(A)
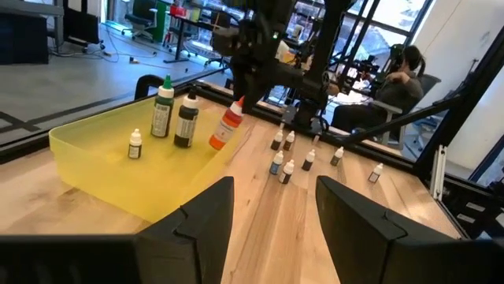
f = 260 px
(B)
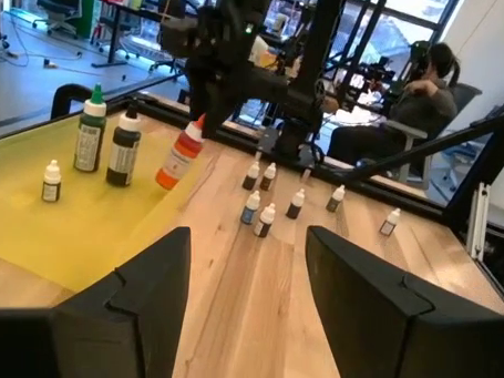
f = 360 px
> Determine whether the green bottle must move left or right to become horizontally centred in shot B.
Right
